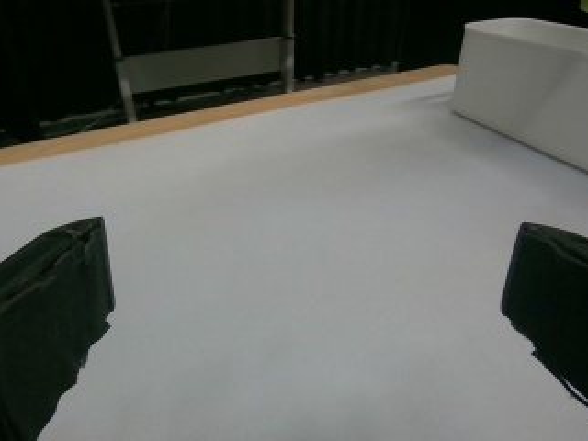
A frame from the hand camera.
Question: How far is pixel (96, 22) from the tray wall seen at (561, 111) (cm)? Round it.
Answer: Straight-line distance, pixel (96, 22) to the tray wall seen at (561, 111): 182 centimetres.

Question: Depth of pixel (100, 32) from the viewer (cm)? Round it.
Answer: Seen from the camera, pixel (100, 32) lies at a depth of 166 centimetres.

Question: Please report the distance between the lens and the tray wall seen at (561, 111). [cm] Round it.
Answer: The z-distance from the camera to the tray wall seen at (561, 111) is 37 centimetres.

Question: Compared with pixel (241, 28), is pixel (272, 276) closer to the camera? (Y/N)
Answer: Y

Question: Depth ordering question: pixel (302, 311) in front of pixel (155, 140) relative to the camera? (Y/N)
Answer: Y

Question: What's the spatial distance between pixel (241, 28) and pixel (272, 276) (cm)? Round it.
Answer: The Euclidean distance from pixel (241, 28) to pixel (272, 276) measures 210 centimetres.

